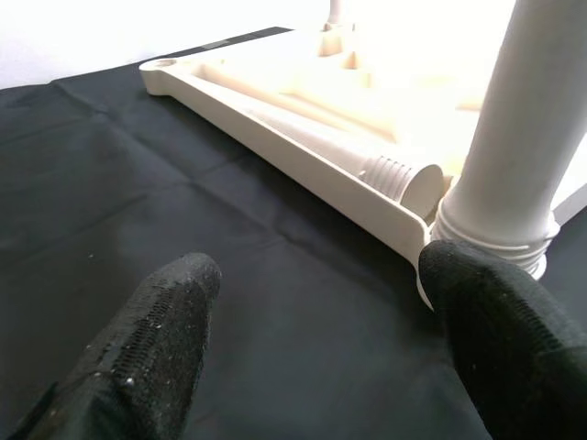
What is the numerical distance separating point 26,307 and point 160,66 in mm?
360

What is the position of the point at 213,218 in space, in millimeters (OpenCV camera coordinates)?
(-63, -1, 277)

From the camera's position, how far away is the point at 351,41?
52.0 cm

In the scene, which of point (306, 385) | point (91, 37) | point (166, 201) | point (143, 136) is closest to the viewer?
point (306, 385)

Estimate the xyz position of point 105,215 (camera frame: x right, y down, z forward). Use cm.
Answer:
(-14.6, -0.4, 28.1)

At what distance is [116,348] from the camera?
0.062 meters

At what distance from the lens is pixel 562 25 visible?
0.377 ft

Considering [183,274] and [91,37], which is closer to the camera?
[183,274]

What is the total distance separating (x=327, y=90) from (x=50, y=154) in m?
0.290

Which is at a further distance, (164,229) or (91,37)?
(91,37)

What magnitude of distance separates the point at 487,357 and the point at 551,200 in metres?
0.113

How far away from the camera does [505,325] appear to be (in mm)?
65

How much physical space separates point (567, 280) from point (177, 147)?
335mm

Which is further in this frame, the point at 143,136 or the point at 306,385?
the point at 143,136

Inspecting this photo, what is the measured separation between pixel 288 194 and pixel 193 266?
0.208 m

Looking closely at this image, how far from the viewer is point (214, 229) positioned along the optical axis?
0.874 ft

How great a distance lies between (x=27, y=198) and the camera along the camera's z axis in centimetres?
30.6

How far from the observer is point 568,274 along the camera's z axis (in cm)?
21.1

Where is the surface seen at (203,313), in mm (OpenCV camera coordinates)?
(-21, 21, 82)

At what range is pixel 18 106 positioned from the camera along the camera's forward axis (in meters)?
0.481

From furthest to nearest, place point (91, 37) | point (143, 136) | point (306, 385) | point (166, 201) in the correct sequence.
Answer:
point (91, 37)
point (143, 136)
point (166, 201)
point (306, 385)

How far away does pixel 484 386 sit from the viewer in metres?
0.073

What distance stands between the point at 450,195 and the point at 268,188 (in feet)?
0.511
